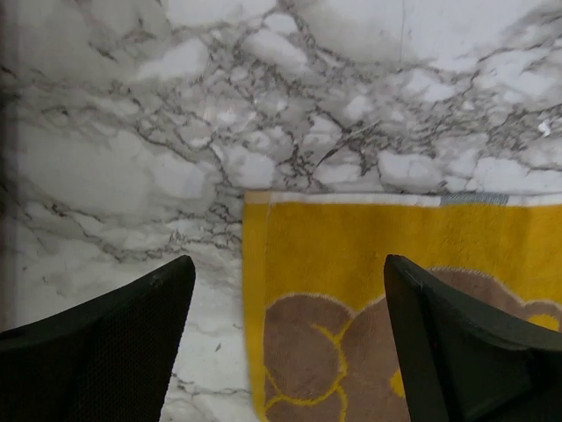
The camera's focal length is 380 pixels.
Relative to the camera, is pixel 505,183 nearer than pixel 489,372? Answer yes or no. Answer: No.
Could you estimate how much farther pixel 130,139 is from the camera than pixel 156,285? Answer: Around 11.0cm.
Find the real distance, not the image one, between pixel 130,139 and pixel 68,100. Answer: Around 3.9cm.
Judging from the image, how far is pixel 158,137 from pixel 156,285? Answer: Around 13.1cm.
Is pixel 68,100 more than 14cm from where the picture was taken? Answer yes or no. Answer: Yes.
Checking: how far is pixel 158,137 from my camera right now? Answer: Around 22.2cm.
